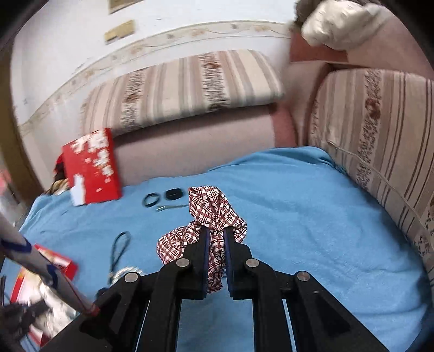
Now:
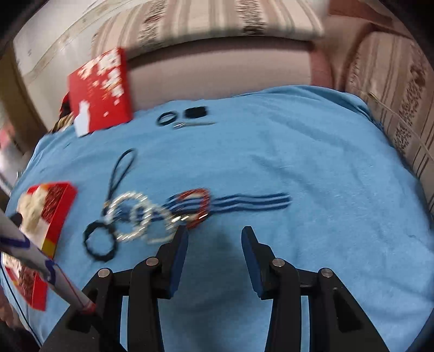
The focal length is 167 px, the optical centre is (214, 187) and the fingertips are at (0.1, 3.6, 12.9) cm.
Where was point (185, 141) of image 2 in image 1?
[167, 223]
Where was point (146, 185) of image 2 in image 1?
[140, 262]
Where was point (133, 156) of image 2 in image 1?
[127, 239]
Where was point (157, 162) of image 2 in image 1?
[147, 242]
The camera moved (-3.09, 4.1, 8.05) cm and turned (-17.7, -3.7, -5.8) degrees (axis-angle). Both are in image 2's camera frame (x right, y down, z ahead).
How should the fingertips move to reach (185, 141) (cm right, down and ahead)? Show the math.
Same point in image 1: (167, 223)
Lens distortion: too large to triangulate
Estimated depth ~ 28.1 cm
Right of the camera ~ -5.0 cm
Down from the camera ~ -8.0 cm
From the fingertips = (right, down, depth) - fingertips = (-5.0, -8.0, 28.1) - (0.1, 3.6, 12.9) = (-5.1, -11.6, 15.2) cm
Between the fingers? no
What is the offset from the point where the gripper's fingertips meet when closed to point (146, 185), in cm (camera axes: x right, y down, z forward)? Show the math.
Same point in image 1: (140, 262)
Lens distortion: too large to triangulate
Estimated depth ~ 23.0 cm
Right of the camera ~ -10.0 cm
Down from the camera ~ -0.2 cm
From the fingertips = (right, down, depth) - fingertips = (-10.0, -0.2, 23.0) - (0.1, 3.6, 12.9) = (-10.1, -3.8, 10.1) cm
Between the fingers? no
